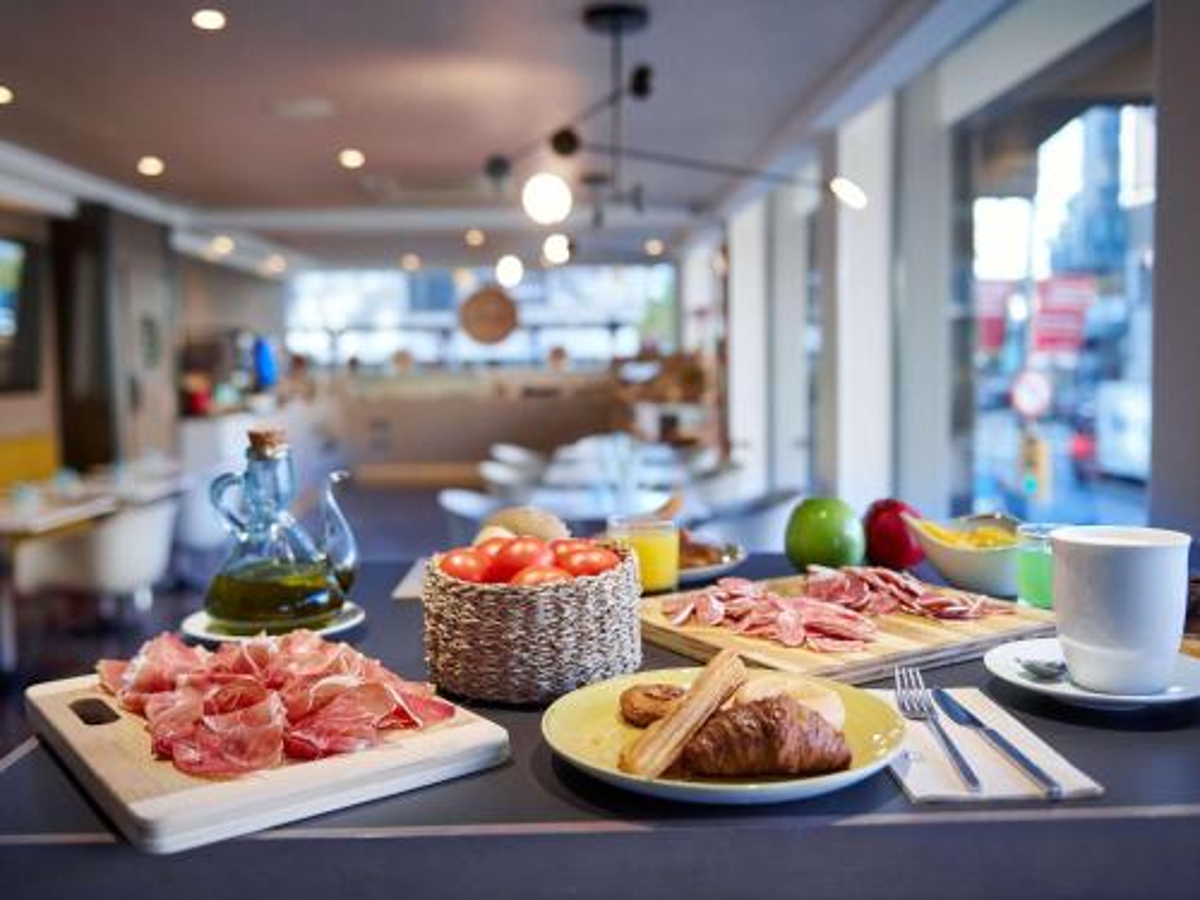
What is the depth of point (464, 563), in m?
1.474
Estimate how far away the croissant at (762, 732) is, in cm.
108.6
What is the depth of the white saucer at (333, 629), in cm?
178.4
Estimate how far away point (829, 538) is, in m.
2.123
